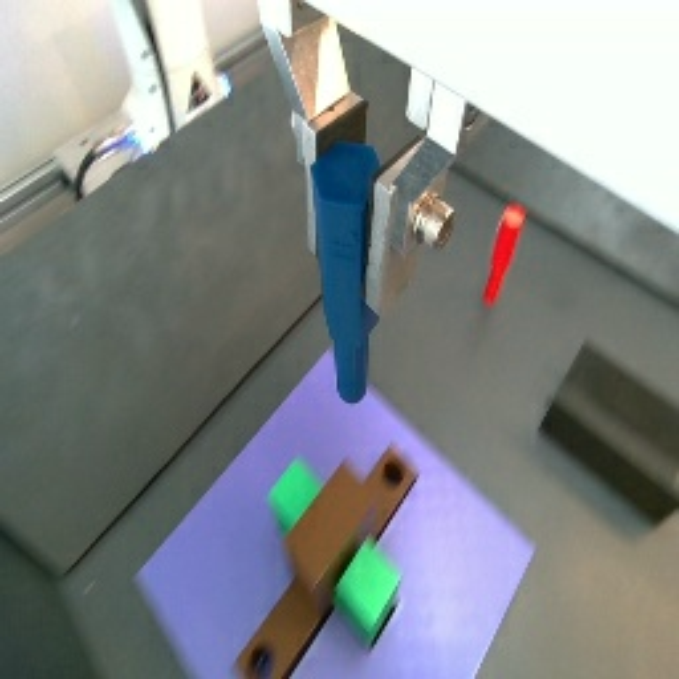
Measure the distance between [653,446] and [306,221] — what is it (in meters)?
0.421

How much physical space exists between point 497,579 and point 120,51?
0.930 meters

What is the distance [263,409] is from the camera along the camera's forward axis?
1.528ft

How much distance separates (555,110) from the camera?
2.55 inches

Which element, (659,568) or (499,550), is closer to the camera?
(499,550)

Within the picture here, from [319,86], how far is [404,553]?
11.34 inches

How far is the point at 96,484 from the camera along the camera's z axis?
39.9cm

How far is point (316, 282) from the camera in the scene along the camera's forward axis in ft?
1.738

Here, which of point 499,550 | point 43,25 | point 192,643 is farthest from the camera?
point 43,25

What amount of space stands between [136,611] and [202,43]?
1.702ft

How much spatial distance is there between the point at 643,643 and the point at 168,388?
46.7 cm

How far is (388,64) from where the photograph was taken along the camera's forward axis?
586mm

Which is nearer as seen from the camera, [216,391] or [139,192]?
[139,192]

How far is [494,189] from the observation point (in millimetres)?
618

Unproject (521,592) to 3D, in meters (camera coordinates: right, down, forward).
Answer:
(0.170, 0.168, 0.368)

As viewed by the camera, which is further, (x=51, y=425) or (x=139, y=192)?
(x=139, y=192)

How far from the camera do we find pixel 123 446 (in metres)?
0.412

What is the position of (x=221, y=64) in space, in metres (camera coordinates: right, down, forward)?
(-0.231, -0.437, 0.865)

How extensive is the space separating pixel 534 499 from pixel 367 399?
18.1 centimetres

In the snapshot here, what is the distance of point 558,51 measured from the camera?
0.061m

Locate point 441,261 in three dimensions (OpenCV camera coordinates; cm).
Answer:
(14.9, -8.3, 56.2)

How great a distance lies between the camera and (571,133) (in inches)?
2.55

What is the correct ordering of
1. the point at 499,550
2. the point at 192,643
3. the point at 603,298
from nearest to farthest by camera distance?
1. the point at 192,643
2. the point at 499,550
3. the point at 603,298
